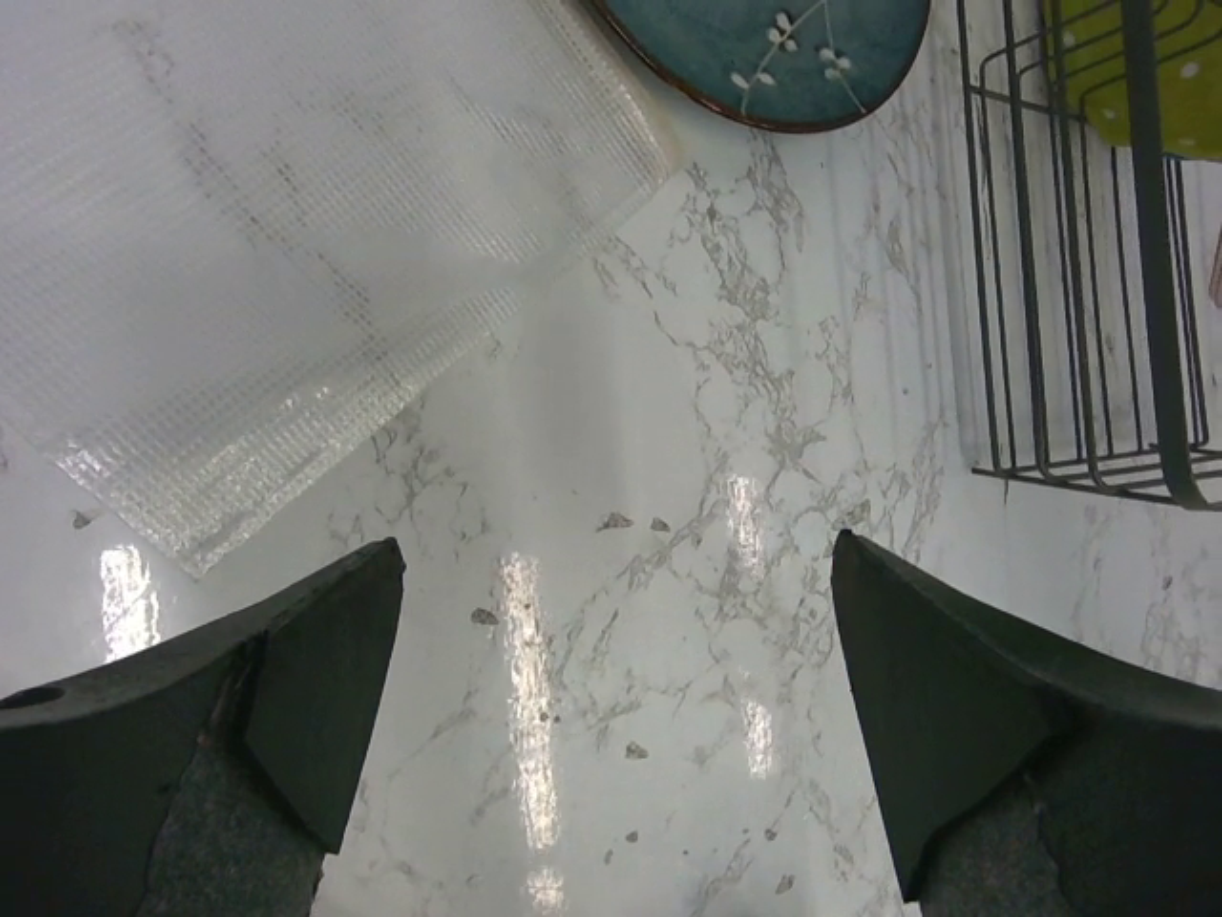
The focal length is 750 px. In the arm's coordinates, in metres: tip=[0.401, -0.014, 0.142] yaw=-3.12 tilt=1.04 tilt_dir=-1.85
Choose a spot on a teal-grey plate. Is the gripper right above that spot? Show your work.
Teal-grey plate: pixel (799, 67)
Going straight down, the gripper lands at: (456, 542)
Offset right in the picture: about 0.144 m
Offset up in the picture: about 0.207 m
Picture right, in the arm's axes = (cos(yaw), sin(yaw)) = (cos(-3.12), sin(-3.12)) = (-1.000, -0.022)
Picture up, in the arm's axes = (-sin(yaw), cos(yaw)) = (0.022, -1.000)
Move = offset right * picture right + offset up * picture up = 0.144 * (-1.000, -0.022) + 0.207 * (0.022, -1.000) = (-0.139, -0.210) m
Goal = tip + move = (0.401, -0.014) + (-0.139, -0.210) = (0.262, -0.224) m
Length of the move = sqrt((-0.139)^2 + (-0.210)^2) = 0.252 m
Lined up (within 0.02 m)? 0.252 >= 0.02, so no
